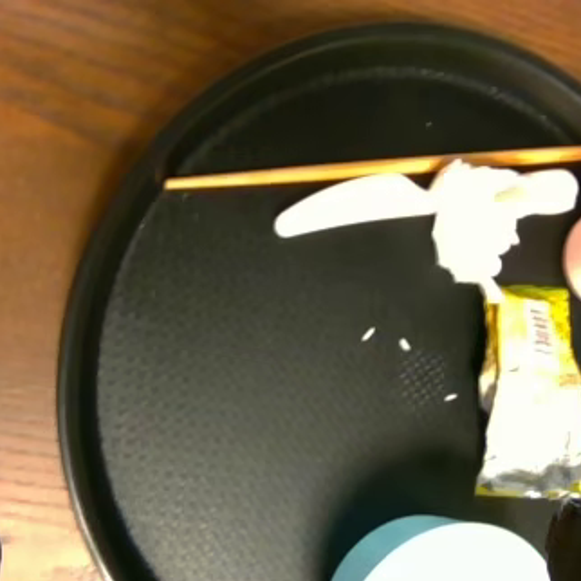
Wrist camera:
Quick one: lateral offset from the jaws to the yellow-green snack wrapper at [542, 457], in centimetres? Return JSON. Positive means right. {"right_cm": 13.8}
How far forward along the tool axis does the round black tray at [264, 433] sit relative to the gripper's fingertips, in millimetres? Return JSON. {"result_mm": 166}
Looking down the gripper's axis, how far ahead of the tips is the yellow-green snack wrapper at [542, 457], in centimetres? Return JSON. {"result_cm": 17.1}
